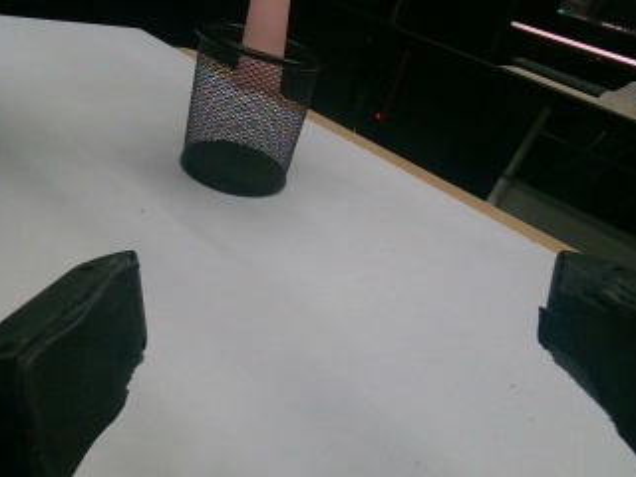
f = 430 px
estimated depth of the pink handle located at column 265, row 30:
31.3 centimeters.
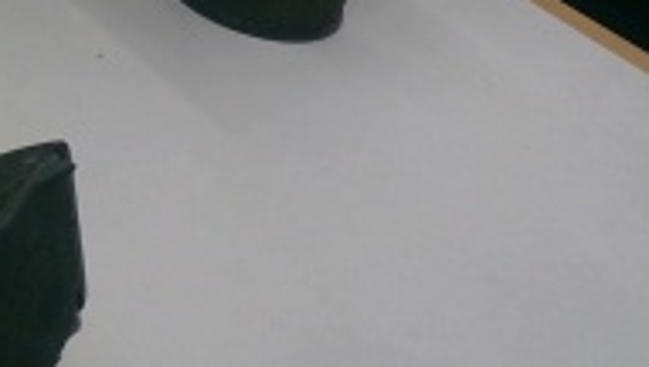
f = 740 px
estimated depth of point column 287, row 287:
20.5 centimeters.
